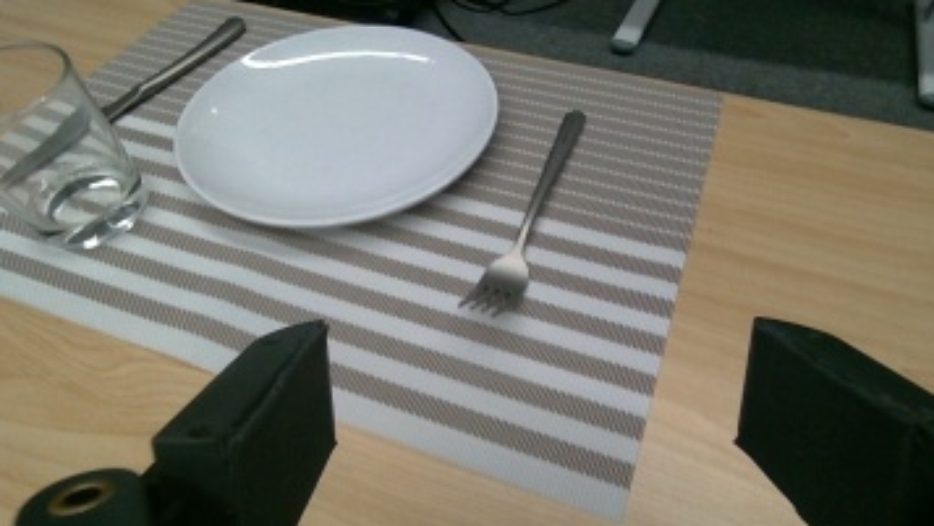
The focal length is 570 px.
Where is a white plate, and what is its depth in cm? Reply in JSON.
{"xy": [333, 129], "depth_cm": 36.9}
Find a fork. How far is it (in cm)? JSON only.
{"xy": [495, 297], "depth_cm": 29.2}
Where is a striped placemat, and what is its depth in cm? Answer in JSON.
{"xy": [514, 391], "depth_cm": 26.2}
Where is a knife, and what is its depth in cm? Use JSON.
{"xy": [74, 124], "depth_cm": 28.0}
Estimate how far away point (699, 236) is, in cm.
31.3
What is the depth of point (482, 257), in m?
0.309
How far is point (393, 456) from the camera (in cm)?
24.6
